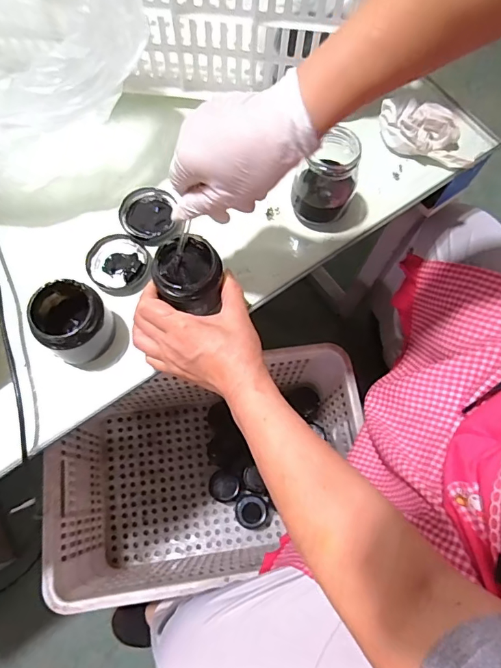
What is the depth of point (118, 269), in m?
0.478
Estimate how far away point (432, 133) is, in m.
0.514
